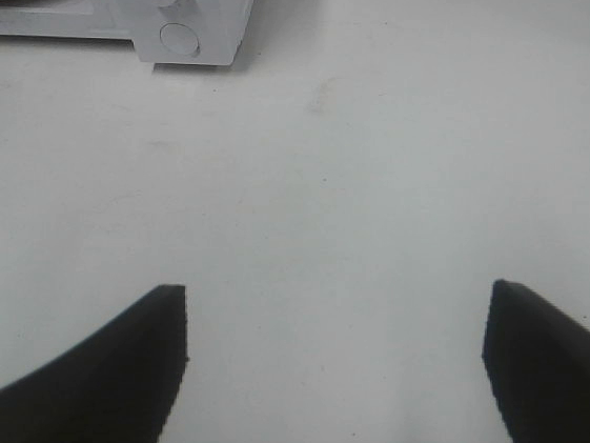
Which side of the fingers is the round button at (179, 37) on, and how far over in cm? left 13.7
gripper cam: up or down to line up with the round button at (179, 37)? up
Say the depth of the round button at (179, 37). Give it in cm. Digits only. 48.9
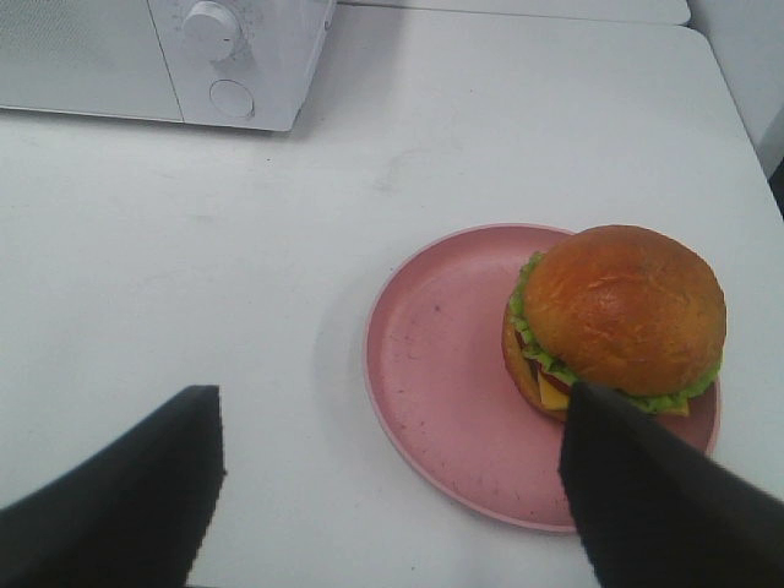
Which side of the fingers is the pink plate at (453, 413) on, and how far over in cm? right 4.2
gripper cam: up or down to line up with the round door button at (213, 33)? up
Say the depth of the pink plate. Give it in cm. Digits only. 36.9
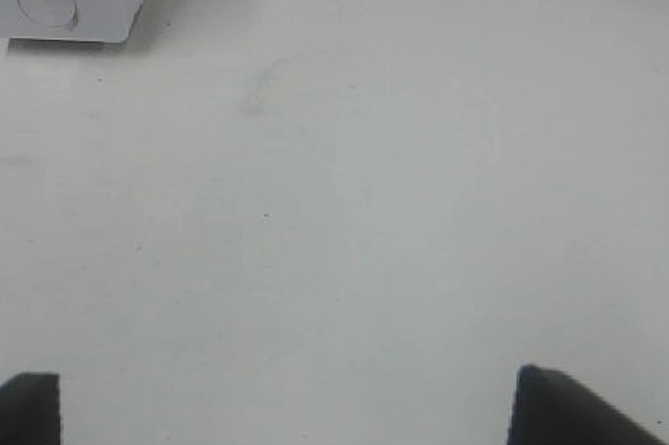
Which side of the fingers is the round button at (46, 2) on, and how far over in cm? left 13.8
gripper cam: up or down to line up with the round button at (46, 2)? up
Say the depth of the round button at (46, 2). Give it in cm. Digits only. 49.1
